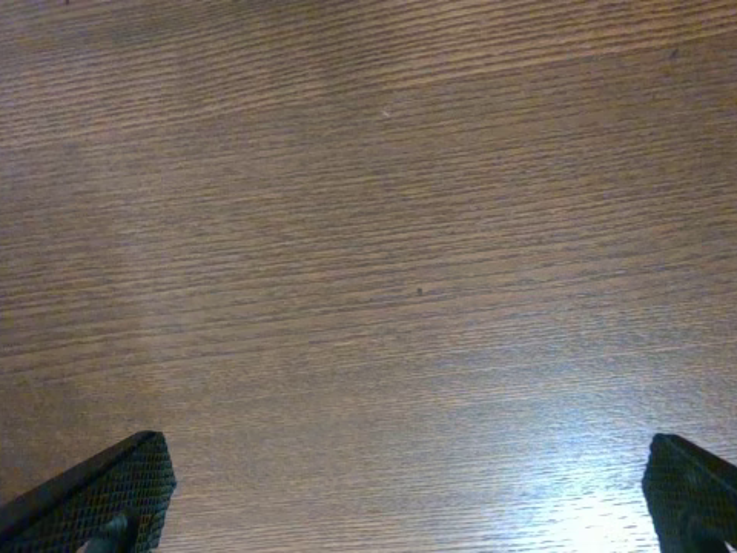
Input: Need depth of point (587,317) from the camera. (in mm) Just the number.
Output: 211
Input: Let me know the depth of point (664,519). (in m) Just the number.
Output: 0.084
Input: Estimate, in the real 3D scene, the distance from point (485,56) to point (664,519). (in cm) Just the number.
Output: 18.0
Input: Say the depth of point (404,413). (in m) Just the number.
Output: 0.225
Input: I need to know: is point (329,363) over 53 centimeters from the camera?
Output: no
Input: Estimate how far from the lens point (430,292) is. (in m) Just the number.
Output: 0.217
